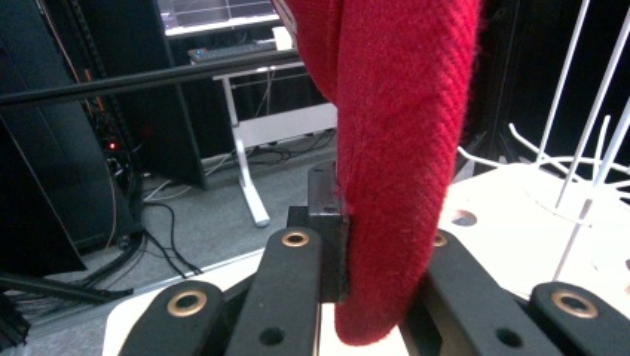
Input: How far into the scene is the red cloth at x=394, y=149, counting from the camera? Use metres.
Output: 0.06 m.
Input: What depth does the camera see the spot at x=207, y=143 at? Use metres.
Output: 2.07 m.
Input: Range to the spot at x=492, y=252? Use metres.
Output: 0.47 m.
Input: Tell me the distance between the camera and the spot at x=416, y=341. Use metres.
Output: 0.07 m.
